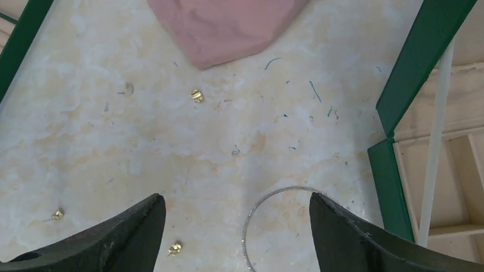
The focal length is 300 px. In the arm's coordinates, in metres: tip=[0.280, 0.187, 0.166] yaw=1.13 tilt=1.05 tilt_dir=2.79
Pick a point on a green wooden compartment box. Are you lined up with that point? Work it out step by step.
Green wooden compartment box: at (19, 5)
Spot straight below the gripper: (262, 206)
Gap right in the picture ≈ -0.295 m
Gap up in the picture ≈ 0.241 m
Picture right, in the arm's axes = (cos(yaw), sin(yaw)) = (cos(1.13), sin(1.13)) = (0.427, 0.904)
Picture up, in the arm's axes = (-sin(yaw), cos(yaw)) = (-0.904, 0.427)
Move = gap right × picture right + gap up × picture up = -0.295 × (0.427, 0.904) + 0.241 × (-0.904, 0.427) = (-0.344, -0.164) m
Target = tip + move = (0.280, 0.187) + (-0.344, -0.164) = (-0.064, 0.023) m
Distance to move = √((-0.344)² + (-0.164)²) = 0.381 m
Lined up (within 0.02 m)? 0.381 ≥ 0.02, so no
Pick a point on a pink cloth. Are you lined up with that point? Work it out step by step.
Pink cloth: at (223, 24)
Spot straight below the gripper: (262, 206)
Gap right in the picture ≈ -0.037 m
Gap up in the picture ≈ 0.187 m
Picture right, in the arm's axes = (cos(yaw), sin(yaw)) = (cos(1.13), sin(1.13)) = (0.427, 0.904)
Picture up, in the arm's axes = (-sin(yaw), cos(yaw)) = (-0.904, 0.427)
Move = gap right × picture right + gap up × picture up = -0.037 × (0.427, 0.904) + 0.187 × (-0.904, 0.427) = (-0.185, 0.046) m
Target = tip + move = (0.280, 0.187) + (-0.185, 0.046) = (0.095, 0.233) m
Distance to move = √((-0.185)² + 0.046²) = 0.191 m
Lined up (within 0.02 m)? 0.191 ≥ 0.02, so no
